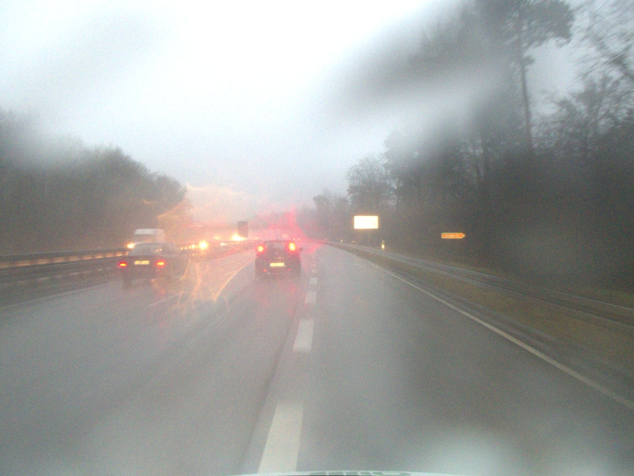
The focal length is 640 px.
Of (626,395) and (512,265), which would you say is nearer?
(626,395)

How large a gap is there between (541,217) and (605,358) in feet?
68.5

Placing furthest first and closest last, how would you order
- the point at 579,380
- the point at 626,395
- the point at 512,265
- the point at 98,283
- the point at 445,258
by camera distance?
the point at 445,258 → the point at 512,265 → the point at 98,283 → the point at 579,380 → the point at 626,395

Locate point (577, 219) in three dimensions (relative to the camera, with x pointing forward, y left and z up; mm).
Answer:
(25453, -10427, 718)

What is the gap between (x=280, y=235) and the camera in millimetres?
22443

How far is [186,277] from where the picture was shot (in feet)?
66.8

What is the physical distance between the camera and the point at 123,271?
785 inches

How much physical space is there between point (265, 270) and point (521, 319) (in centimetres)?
1209

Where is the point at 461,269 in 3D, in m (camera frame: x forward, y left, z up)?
(42.77, -9.68, -2.03)

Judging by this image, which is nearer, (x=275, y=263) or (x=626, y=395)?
(x=626, y=395)

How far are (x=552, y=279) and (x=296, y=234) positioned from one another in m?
11.0

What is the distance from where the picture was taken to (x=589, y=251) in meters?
23.9

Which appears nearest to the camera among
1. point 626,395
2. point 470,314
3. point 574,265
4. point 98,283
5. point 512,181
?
point 626,395

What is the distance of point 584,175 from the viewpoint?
105 ft

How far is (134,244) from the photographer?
1994 cm

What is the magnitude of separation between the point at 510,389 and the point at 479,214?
3670 centimetres

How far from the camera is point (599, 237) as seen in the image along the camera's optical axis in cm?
2365

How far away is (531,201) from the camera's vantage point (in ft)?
95.1

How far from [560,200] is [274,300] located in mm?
13572

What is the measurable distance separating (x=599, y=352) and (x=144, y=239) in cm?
1482

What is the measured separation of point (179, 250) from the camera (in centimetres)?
2026

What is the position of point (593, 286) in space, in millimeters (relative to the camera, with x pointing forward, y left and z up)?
(21526, -9360, -1579)

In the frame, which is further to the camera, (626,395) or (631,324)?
(631,324)
